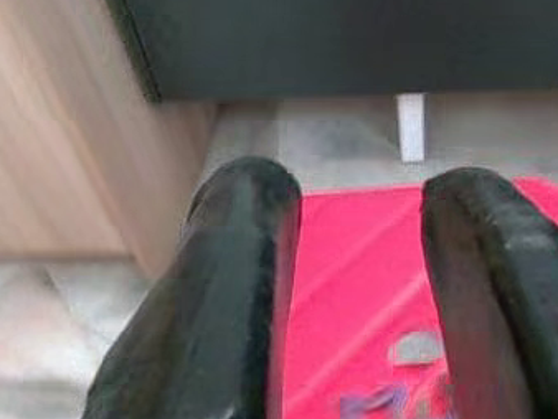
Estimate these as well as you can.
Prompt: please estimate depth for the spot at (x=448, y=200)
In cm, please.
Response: It's 8.9 centimeters away.

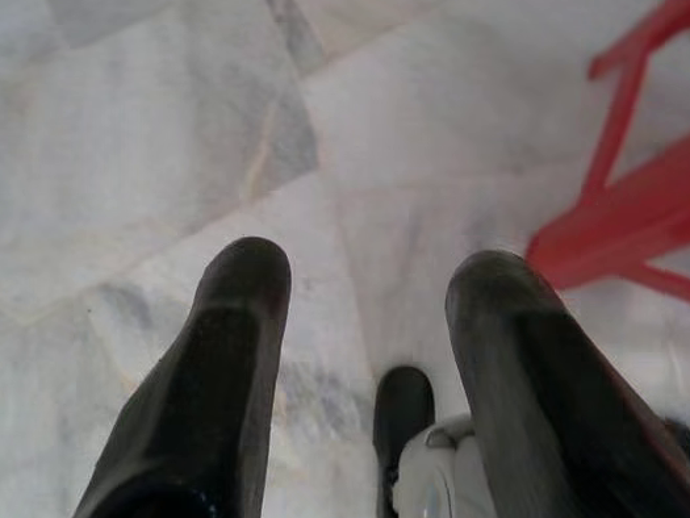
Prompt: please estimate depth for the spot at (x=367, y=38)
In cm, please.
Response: It's 75.7 centimeters away.

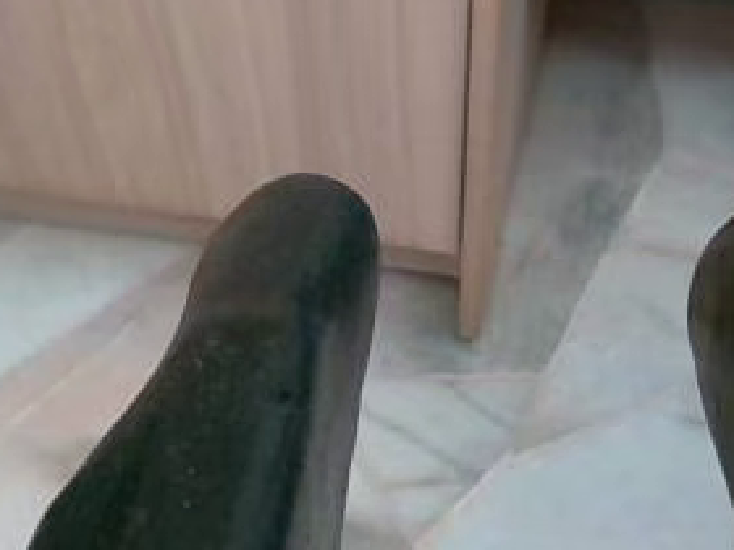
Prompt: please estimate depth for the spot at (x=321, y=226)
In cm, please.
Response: It's 9.6 centimeters away.

